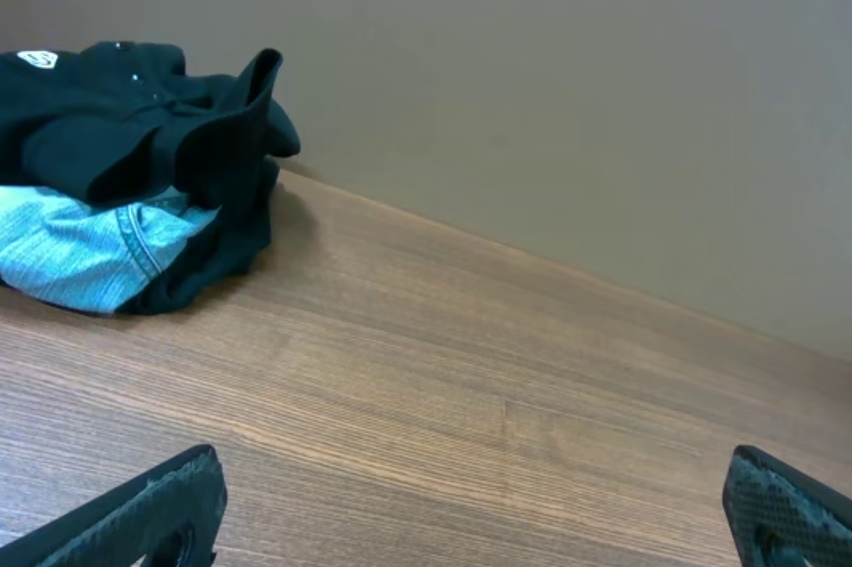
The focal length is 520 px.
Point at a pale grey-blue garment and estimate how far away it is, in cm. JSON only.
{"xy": [79, 254], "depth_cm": 29.8}
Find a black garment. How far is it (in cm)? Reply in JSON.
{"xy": [106, 128], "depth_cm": 32.9}
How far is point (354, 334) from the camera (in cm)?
39.4
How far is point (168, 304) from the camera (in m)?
0.333
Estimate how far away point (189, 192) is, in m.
0.377
